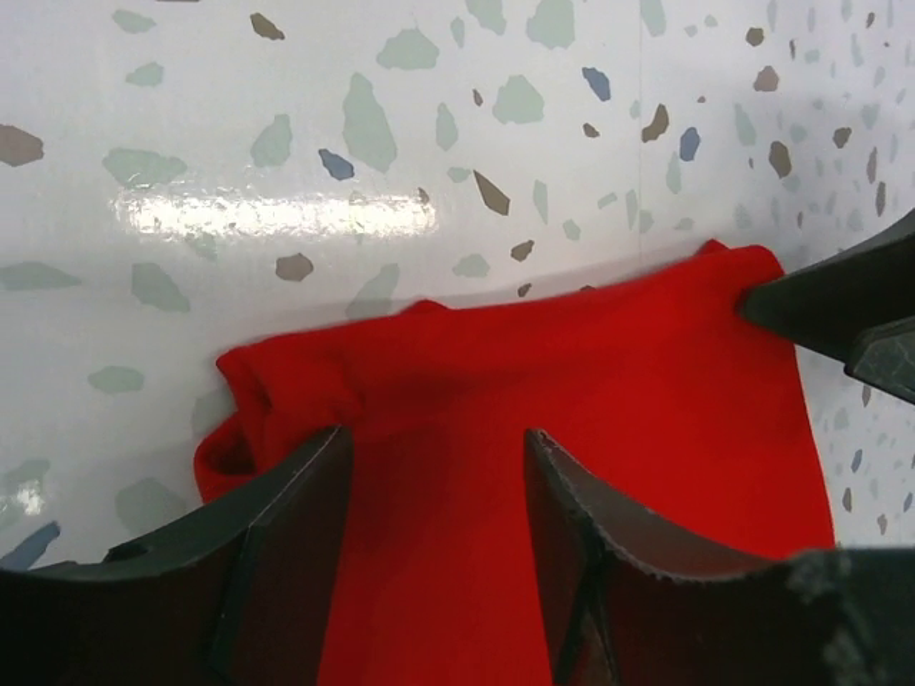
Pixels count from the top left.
What's the camera depth reading for the red cloth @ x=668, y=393? Use meters. Return JSON.
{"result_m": 0.221}

Sighting down the gripper, is the red cloth within 0.05 m of that line? Return JSON.
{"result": false}

